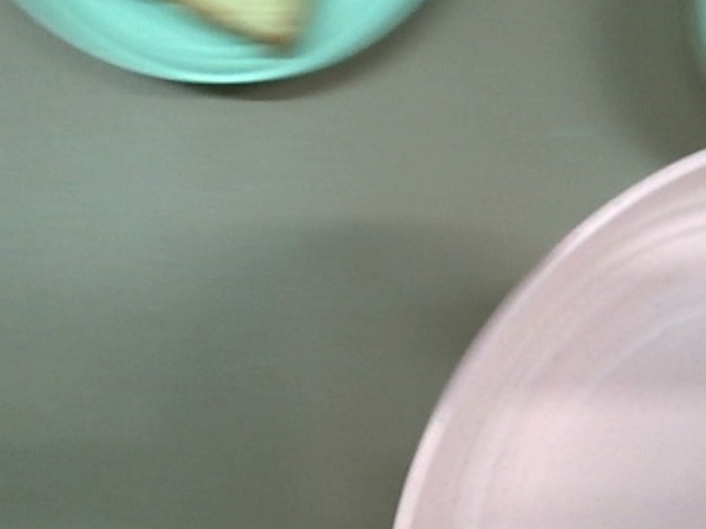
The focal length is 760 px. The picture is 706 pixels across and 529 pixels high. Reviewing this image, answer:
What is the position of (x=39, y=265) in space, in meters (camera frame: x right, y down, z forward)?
(-0.134, 0.002, 0.342)

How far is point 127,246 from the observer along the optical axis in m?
0.34

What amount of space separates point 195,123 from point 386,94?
8.2 cm

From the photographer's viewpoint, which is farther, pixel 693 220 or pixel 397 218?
pixel 397 218

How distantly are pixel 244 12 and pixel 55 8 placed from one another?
76 mm

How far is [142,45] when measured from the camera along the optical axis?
326 millimetres

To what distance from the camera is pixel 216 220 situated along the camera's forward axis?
33.8 cm

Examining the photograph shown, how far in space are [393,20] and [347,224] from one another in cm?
8.6

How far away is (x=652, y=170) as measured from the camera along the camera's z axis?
1.066 ft

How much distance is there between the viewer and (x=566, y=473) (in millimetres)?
188

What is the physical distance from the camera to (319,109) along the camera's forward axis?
13.15 inches

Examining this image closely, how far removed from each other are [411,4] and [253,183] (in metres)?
0.10

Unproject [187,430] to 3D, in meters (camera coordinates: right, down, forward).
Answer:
(-0.073, 0.075, 0.340)

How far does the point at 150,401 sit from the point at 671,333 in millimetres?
234

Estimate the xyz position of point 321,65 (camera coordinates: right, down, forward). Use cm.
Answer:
(-1.2, -8.0, 31.9)

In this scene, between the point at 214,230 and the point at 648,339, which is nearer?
the point at 648,339

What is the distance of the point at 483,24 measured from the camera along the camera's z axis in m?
0.33

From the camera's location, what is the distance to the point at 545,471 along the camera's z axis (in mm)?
187

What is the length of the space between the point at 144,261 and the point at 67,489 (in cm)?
10.9

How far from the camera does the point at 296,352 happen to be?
336 millimetres
